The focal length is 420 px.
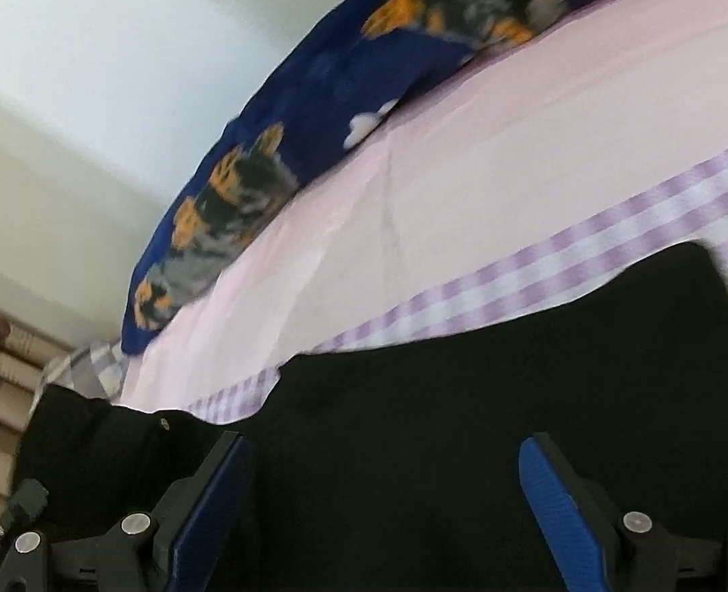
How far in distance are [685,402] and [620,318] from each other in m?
0.051

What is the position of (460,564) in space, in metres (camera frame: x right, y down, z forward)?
(0.044, 0.123, 0.160)

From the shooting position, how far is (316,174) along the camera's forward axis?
0.468 metres

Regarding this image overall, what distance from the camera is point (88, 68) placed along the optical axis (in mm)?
448

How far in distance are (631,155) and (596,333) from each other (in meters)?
0.123

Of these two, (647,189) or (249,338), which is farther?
(249,338)

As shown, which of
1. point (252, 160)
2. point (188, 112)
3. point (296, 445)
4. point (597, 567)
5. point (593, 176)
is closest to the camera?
point (597, 567)

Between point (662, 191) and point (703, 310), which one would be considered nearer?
point (703, 310)

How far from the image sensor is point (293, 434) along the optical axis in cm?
27.4

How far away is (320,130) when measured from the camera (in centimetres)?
41.4

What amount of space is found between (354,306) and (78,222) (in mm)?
682

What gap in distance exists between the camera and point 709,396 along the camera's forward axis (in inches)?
4.87

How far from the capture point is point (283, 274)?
43.1 cm

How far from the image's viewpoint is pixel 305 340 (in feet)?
1.131

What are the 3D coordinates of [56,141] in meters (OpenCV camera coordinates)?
(-0.522, -0.271, 0.531)

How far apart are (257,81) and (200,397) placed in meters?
0.417

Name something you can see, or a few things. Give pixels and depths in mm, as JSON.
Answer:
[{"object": "pink checked bedsheet", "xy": [590, 152], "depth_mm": 231}]

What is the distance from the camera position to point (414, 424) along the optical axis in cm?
21.8
